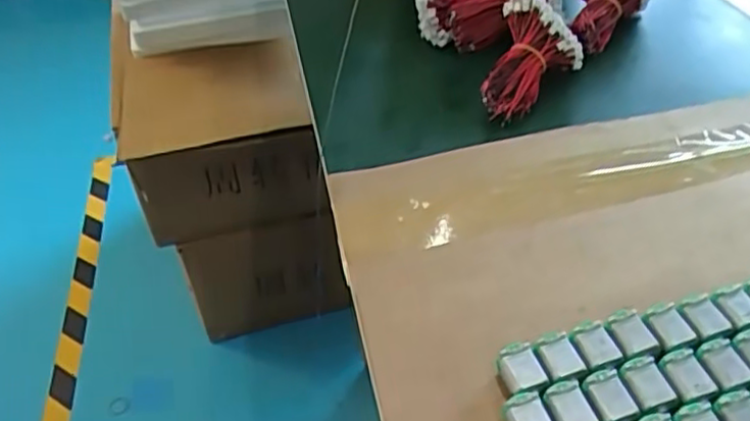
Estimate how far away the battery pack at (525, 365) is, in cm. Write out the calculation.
Edges: (509, 345), (530, 389)
True span ≈ 2.4 cm
Span in the image = √((530 - 509)² + (389 - 345)²) = 49 px
Focal length ≈ 700 px
Depth = focal length · true span / span in the image = 700 · 2.4 / 49 = 34.3 cm
